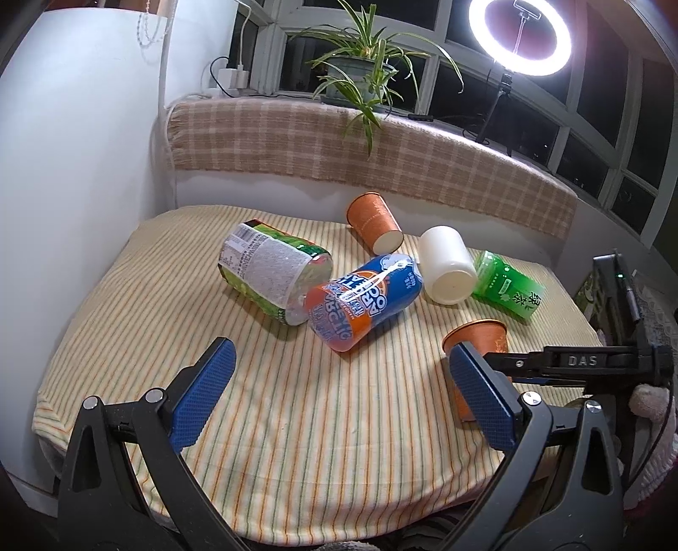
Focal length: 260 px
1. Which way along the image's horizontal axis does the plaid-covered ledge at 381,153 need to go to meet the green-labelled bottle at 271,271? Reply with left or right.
Left
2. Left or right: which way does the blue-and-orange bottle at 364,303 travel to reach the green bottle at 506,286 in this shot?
Right
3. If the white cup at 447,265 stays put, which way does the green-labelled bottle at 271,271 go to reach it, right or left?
Right
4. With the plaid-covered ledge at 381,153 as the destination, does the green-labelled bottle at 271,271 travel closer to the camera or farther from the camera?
Farther
